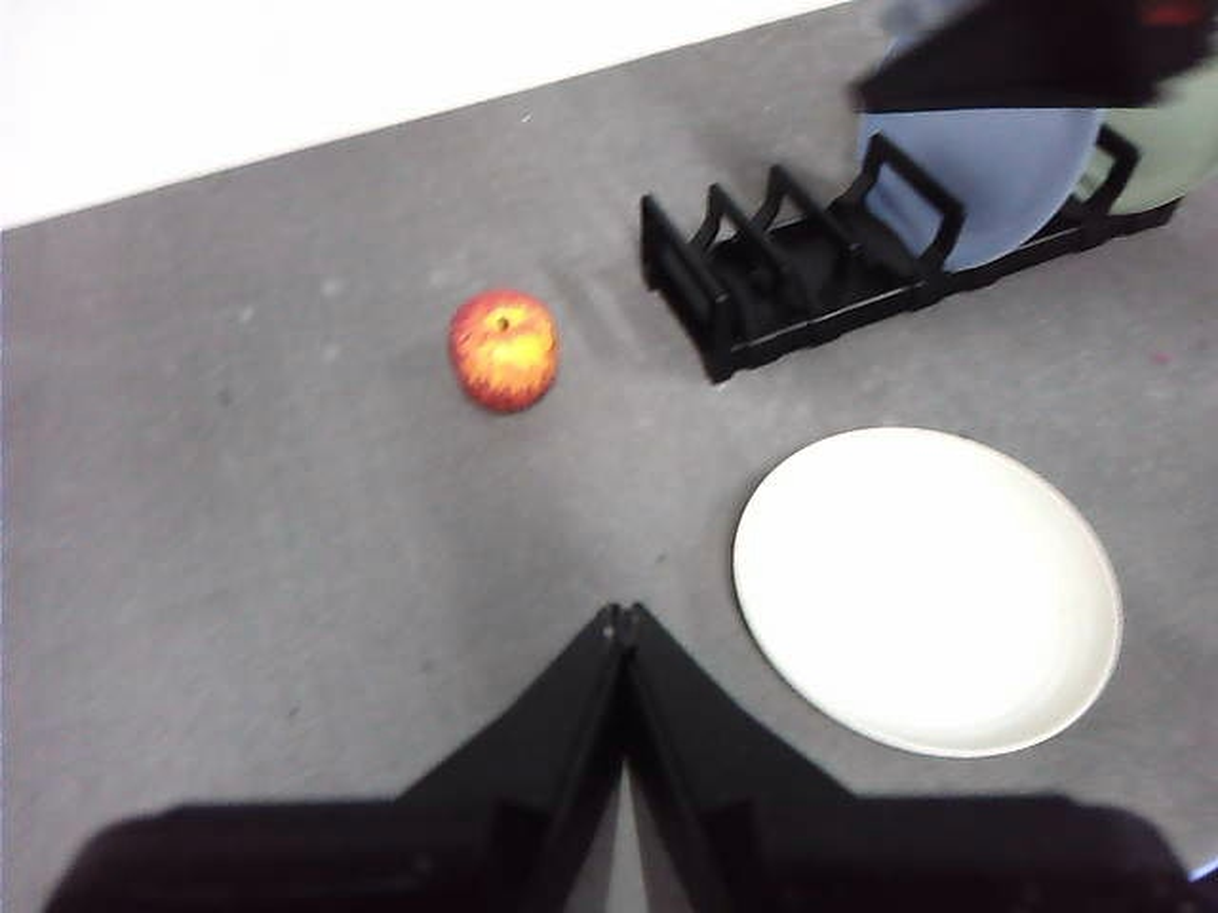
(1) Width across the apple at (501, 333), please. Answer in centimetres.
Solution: 6.7 centimetres
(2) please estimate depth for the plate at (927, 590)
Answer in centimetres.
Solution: 48.1 centimetres
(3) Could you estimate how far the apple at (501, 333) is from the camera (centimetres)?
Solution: 53.9 centimetres
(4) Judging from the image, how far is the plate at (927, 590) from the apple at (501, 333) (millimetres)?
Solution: 294 millimetres
